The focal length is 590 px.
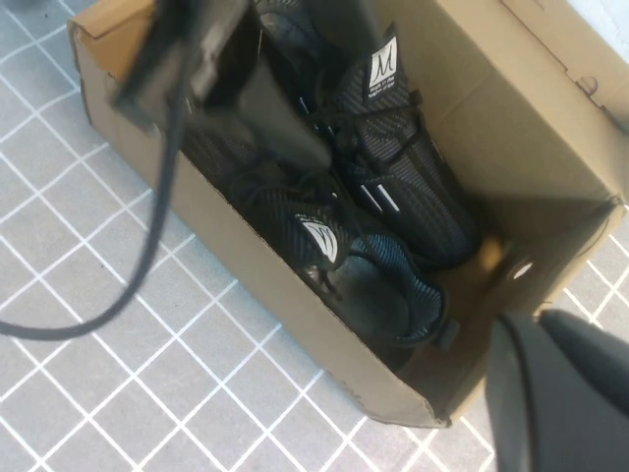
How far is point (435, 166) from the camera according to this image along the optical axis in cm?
45.5

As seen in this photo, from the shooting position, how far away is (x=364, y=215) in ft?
1.45

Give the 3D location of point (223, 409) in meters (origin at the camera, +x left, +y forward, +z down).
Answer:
(0.060, 0.429, 0.121)

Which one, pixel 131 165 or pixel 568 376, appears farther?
pixel 131 165

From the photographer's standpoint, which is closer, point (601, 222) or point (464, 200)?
point (601, 222)

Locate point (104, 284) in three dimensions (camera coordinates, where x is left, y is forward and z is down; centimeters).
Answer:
(14.6, 43.0, 3.0)

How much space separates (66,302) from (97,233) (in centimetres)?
5.4

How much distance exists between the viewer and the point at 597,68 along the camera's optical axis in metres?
0.54

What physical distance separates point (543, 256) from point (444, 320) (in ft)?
0.38

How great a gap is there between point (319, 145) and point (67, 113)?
0.879ft

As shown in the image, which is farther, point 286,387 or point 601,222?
point 286,387

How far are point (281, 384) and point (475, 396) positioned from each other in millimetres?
158

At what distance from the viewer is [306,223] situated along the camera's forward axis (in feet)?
1.24

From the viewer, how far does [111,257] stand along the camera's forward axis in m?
0.44

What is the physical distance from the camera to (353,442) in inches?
17.58

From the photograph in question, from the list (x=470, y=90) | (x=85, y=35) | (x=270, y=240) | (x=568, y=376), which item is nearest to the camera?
(x=568, y=376)

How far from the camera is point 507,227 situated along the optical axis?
51.5 centimetres

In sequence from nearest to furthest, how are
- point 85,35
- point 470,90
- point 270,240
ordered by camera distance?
point 85,35 → point 270,240 → point 470,90

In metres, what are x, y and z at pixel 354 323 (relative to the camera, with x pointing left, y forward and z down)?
(-0.037, 0.455, 0.062)

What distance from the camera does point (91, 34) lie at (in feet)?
1.14

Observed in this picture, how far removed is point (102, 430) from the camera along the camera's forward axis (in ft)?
1.33

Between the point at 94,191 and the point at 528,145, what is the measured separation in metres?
0.32

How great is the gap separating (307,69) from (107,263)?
8.01 inches
